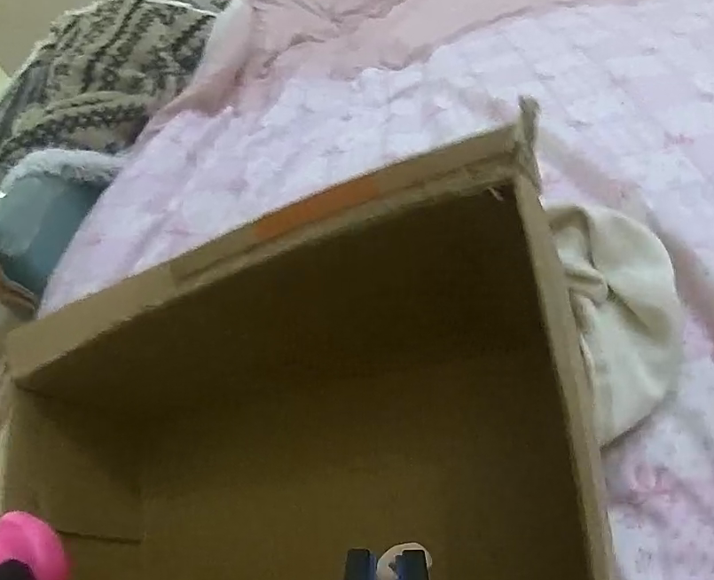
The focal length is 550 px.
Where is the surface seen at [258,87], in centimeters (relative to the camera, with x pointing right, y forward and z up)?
(-17.9, 95.3, 38.1)

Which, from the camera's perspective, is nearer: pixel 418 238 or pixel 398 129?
pixel 418 238

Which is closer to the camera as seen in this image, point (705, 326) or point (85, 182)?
point (705, 326)

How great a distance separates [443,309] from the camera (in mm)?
233

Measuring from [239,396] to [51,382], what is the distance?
112 millimetres

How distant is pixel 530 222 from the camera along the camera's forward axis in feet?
0.520

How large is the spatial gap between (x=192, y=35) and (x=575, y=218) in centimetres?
93.1

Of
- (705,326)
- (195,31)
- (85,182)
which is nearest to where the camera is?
(705,326)

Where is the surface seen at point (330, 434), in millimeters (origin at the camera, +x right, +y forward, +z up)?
(-14, 271, -73)

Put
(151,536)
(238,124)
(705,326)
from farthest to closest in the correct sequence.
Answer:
(238,124) → (151,536) → (705,326)

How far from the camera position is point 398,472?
244 mm

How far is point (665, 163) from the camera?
1.146 feet

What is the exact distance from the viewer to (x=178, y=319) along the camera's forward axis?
228 millimetres

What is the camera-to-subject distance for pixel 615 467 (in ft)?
0.750

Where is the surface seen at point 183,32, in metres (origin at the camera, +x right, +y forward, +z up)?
(-0.332, 0.947, 0.519)

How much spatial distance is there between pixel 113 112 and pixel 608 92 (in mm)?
650

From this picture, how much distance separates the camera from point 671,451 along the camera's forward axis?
0.222 m

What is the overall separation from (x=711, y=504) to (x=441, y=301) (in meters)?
0.156

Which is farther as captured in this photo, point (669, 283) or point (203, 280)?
point (669, 283)

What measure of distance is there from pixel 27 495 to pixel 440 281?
24.3 cm

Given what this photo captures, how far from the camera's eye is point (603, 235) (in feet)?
0.874

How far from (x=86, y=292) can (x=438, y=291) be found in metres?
0.444

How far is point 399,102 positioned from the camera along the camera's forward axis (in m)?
0.688
